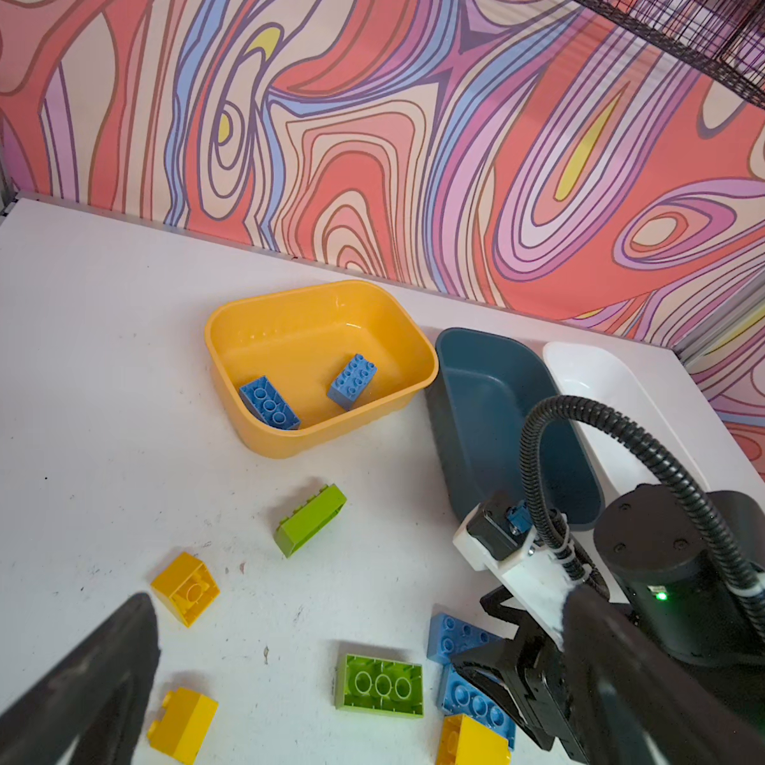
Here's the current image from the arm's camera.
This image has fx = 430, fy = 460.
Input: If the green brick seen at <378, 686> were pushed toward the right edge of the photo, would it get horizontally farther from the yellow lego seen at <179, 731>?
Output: yes
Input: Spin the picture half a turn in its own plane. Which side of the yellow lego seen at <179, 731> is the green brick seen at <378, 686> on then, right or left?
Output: left
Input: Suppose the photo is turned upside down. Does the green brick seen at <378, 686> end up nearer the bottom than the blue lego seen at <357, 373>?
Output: no
